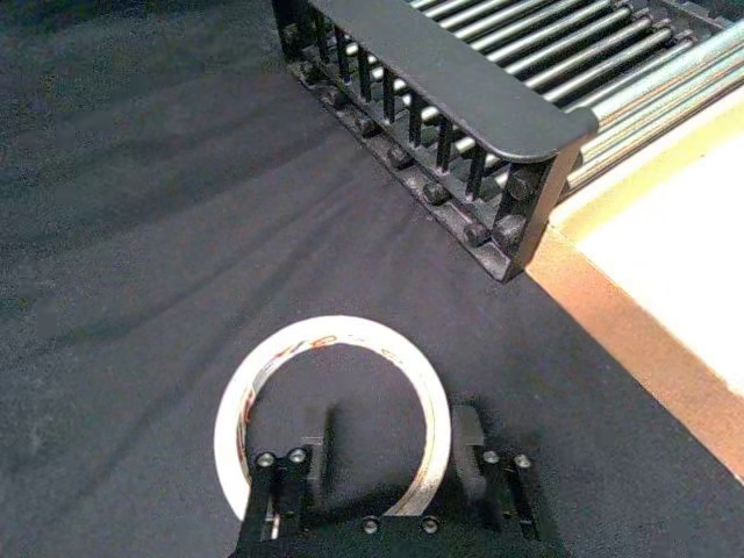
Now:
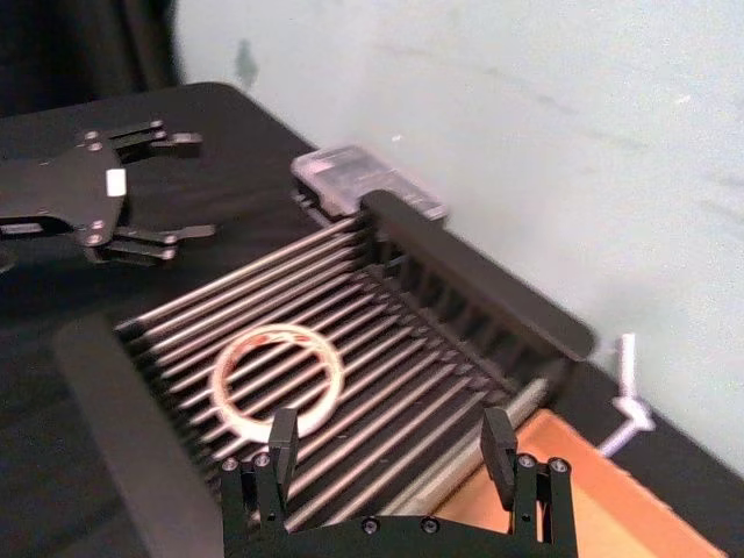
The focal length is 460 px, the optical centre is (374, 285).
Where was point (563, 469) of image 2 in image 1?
on the gripper
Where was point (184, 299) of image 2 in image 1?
out of view
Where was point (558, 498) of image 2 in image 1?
on the gripper
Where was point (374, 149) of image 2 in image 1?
out of view
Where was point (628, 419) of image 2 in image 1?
out of view
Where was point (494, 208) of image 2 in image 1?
out of view
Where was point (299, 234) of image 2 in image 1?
out of view
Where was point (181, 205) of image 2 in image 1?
out of view
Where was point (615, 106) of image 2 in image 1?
out of view
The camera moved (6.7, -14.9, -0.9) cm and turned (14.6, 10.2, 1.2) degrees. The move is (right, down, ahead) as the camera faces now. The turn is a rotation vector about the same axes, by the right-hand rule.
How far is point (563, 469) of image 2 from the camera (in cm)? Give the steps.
Match in image 1: it moves with the camera, so can't triangulate
Depth by eye ≈ 15.0 cm
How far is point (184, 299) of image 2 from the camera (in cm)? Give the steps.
Match in image 1: out of view, so can't triangulate
Depth by eye ≈ 30.8 cm
